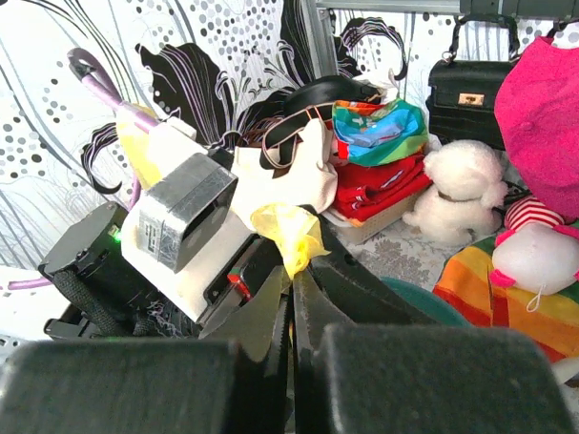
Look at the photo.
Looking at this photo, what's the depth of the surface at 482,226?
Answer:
about 70.4 centimetres
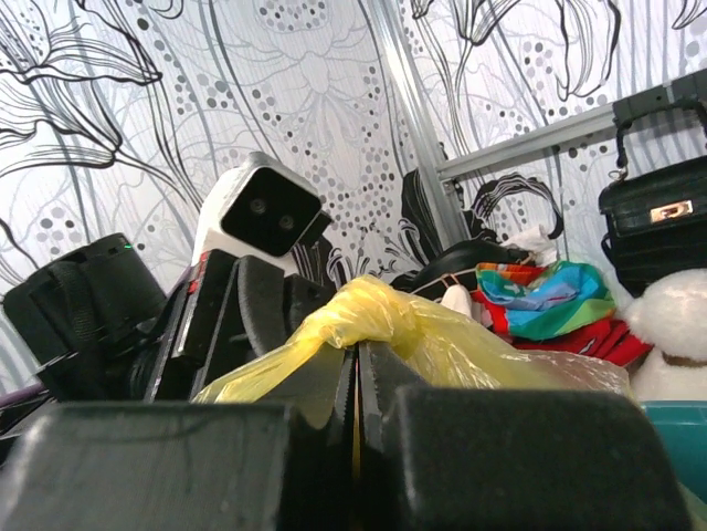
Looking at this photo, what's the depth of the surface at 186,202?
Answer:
about 65.8 centimetres
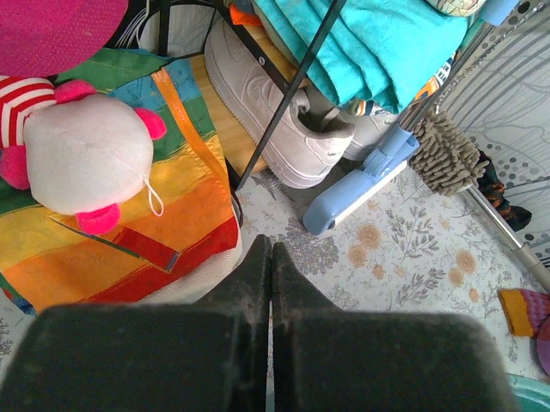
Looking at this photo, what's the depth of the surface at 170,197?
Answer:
about 37.7 centimetres
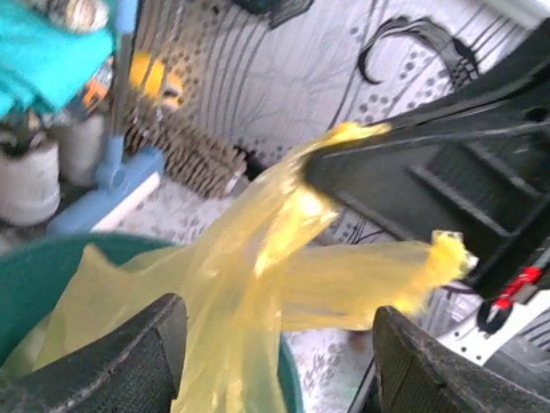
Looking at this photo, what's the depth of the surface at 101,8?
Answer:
about 59.6 centimetres
